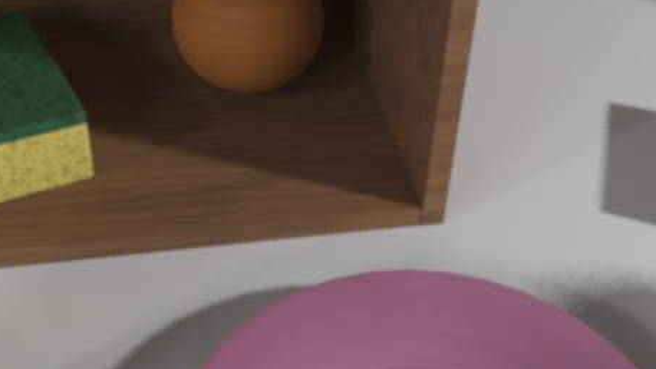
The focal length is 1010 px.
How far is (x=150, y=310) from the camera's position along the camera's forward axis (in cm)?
40.6

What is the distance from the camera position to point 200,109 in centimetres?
49.6

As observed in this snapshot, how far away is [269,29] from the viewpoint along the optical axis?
465 mm

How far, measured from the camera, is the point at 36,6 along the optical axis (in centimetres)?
53.2

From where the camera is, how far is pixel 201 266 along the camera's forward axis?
0.427 metres

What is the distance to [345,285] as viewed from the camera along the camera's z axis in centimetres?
39.5
